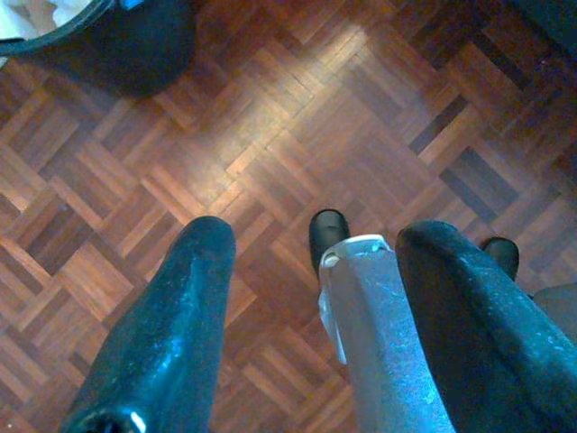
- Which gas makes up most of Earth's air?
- Nitrogen
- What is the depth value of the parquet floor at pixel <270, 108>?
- Its depth is about 63 centimetres.
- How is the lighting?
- The light is uneven, with a bright patch of glare near the top and darker corners.
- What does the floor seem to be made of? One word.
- Wood
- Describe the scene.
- The camera looks down at a brown floor laid in a patterned arrangement of small strips. Dark, rounded gripper fingers and a greyish part reach in from the bottom, with dark shoe-like tips visible near them. A dark bin-like container holding some white material is at the top left.
